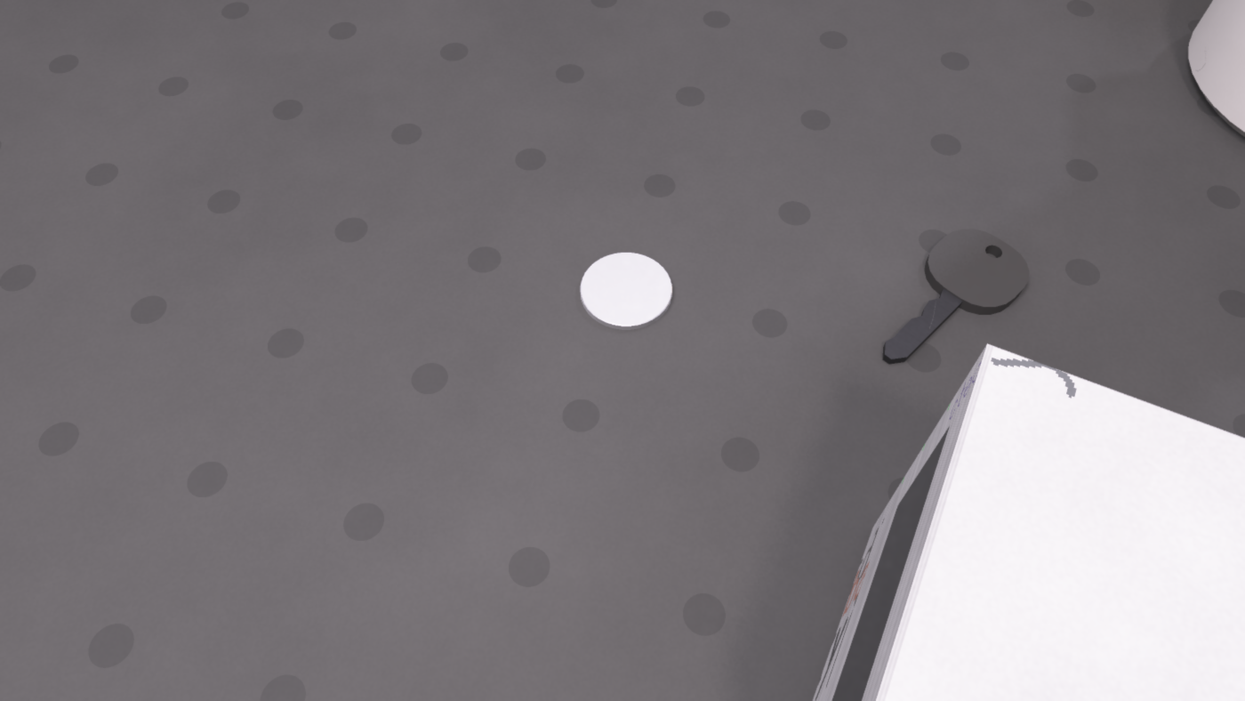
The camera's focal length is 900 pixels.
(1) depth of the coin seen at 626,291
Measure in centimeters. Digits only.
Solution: 21.1
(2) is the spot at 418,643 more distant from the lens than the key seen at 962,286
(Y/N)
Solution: N.
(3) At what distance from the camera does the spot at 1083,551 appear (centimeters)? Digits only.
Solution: 10.7
